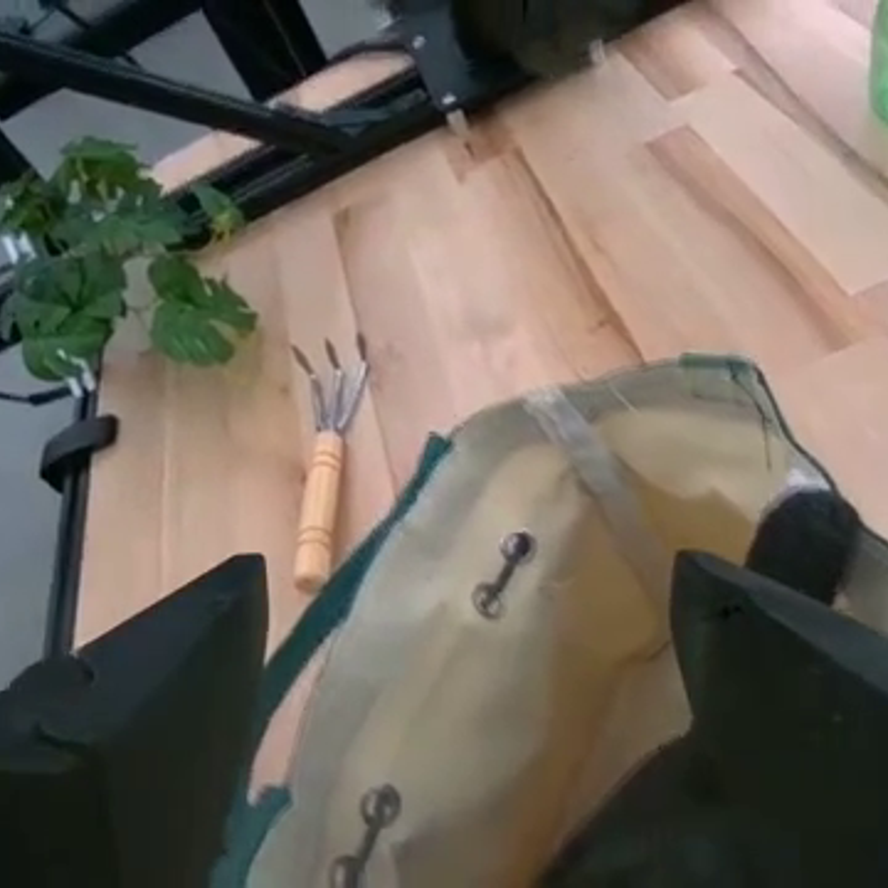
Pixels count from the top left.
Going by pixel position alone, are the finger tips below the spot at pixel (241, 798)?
No.
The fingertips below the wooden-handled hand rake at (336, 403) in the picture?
Yes.
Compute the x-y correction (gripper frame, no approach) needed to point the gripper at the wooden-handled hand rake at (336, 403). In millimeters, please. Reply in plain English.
Move the gripper 46mm to the left and 81mm down.
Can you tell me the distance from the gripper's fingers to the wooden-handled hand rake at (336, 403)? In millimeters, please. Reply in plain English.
About 357mm from the wooden-handled hand rake at (336, 403).
